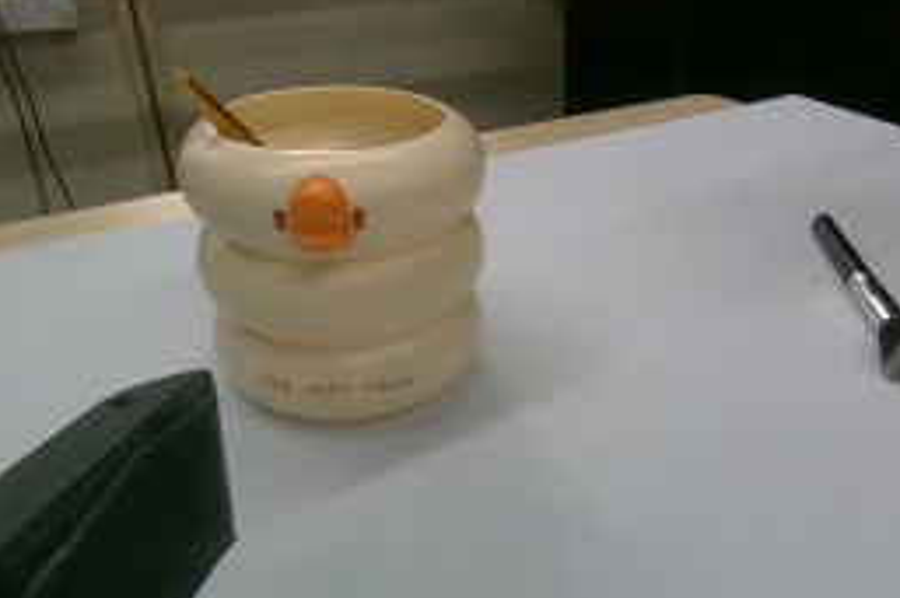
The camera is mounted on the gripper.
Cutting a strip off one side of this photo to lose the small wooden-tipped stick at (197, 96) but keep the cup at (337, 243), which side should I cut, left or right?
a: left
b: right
a
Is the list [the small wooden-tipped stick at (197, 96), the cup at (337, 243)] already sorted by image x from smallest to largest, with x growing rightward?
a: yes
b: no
a
